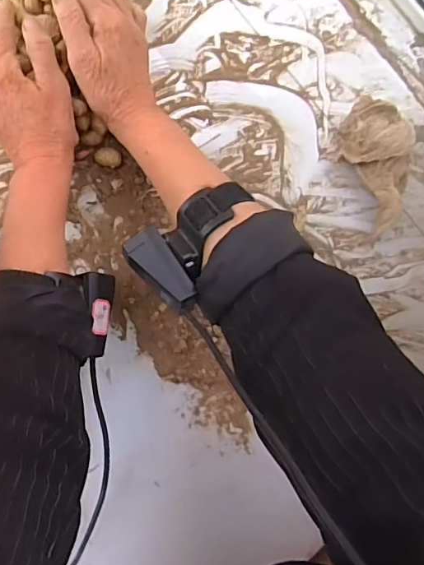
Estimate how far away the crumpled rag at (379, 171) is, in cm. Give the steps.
Edges: (399, 111), (374, 235)
True size ≈ 12.5 cm
Apparent size = √((399 - 374)² + (235 - 111)²) = 126 px
Focal length ≈ 500 px
Depth = focal length × true size / apparent size = 500 × 12.5 / 126 = 49.6 cm
